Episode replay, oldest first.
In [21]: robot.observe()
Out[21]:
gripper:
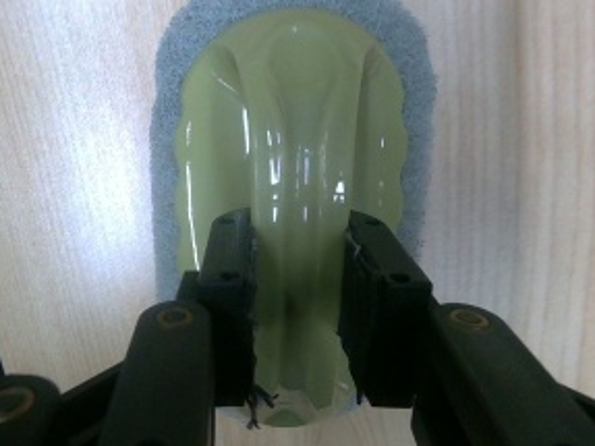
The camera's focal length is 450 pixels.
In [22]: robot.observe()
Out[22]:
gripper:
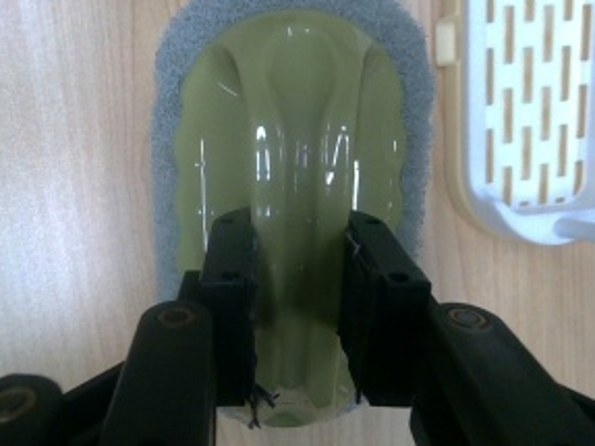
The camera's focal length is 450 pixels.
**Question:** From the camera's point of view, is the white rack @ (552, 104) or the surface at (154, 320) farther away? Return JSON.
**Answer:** {"result": "white rack @ (552, 104)"}

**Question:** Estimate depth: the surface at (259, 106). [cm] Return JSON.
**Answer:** {"result_cm": 9.2}

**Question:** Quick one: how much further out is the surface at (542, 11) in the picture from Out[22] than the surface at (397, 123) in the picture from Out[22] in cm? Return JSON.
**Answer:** {"result_cm": 7.9}

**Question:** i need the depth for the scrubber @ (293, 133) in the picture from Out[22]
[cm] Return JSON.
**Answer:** {"result_cm": 9.3}

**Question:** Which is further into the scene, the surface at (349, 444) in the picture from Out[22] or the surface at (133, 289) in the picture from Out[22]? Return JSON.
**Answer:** {"result": "surface at (349, 444) in the picture from Out[22]"}

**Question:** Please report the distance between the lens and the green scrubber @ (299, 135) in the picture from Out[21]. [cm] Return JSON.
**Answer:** {"result_cm": 9.5}

